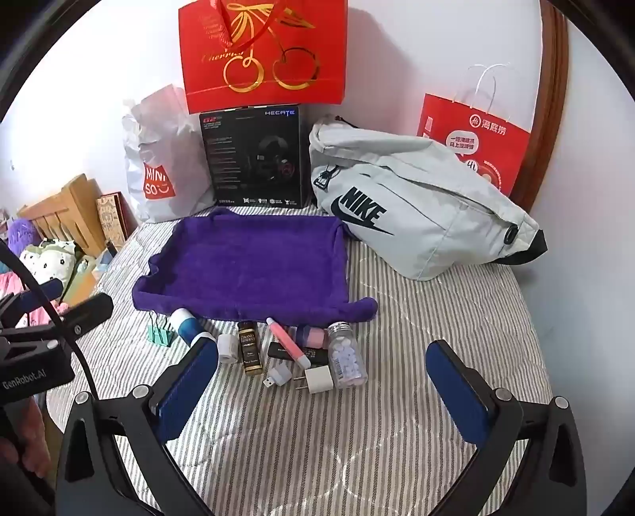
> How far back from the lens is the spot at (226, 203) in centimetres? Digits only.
53.4
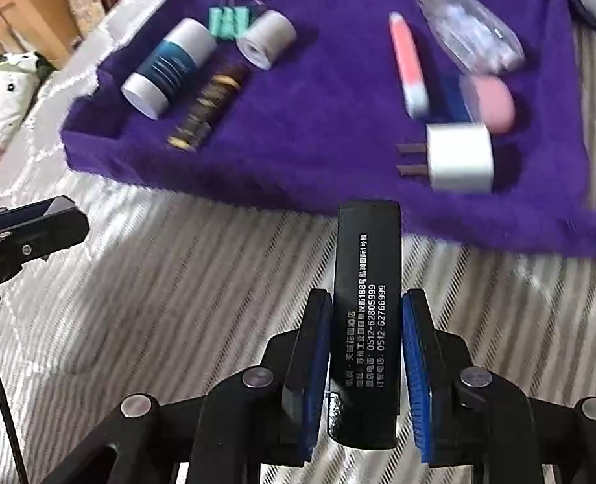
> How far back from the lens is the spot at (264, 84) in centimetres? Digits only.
25.5
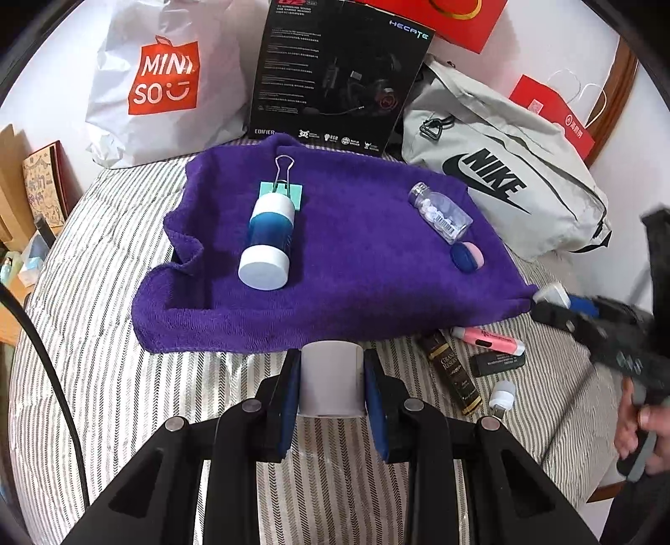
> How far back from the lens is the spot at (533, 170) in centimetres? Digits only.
24.7
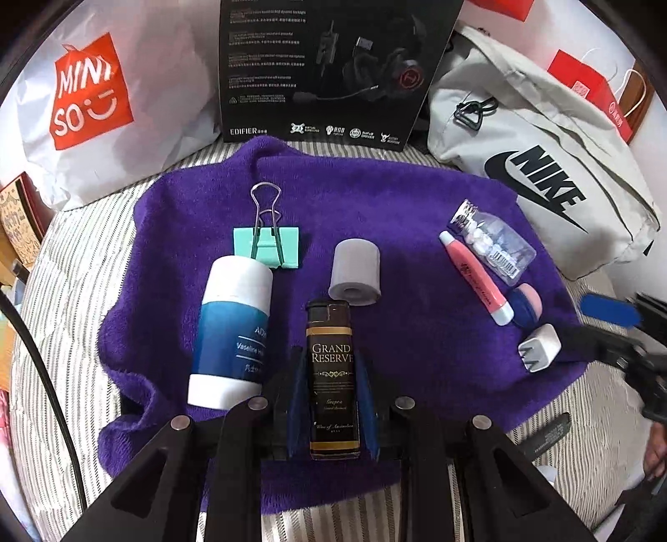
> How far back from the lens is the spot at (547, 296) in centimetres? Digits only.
17.5
